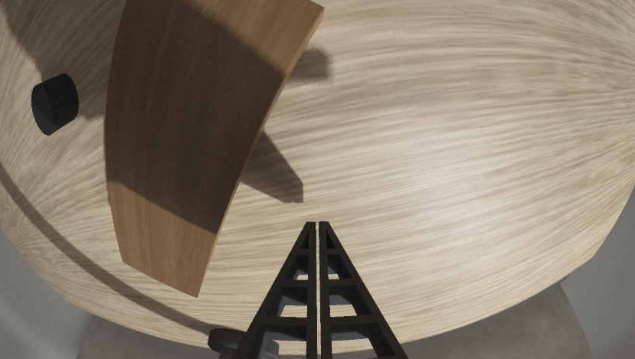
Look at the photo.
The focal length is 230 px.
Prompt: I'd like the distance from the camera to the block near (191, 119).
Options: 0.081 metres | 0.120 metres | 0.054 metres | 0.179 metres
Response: 0.054 metres

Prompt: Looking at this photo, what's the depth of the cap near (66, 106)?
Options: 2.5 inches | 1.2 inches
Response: 2.5 inches

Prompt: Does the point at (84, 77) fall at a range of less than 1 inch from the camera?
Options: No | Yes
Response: No

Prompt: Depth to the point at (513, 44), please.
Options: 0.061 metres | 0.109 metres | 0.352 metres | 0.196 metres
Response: 0.061 metres

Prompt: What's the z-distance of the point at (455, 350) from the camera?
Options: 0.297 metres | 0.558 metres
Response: 0.297 metres

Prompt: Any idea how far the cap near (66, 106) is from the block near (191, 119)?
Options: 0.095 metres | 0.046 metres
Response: 0.095 metres

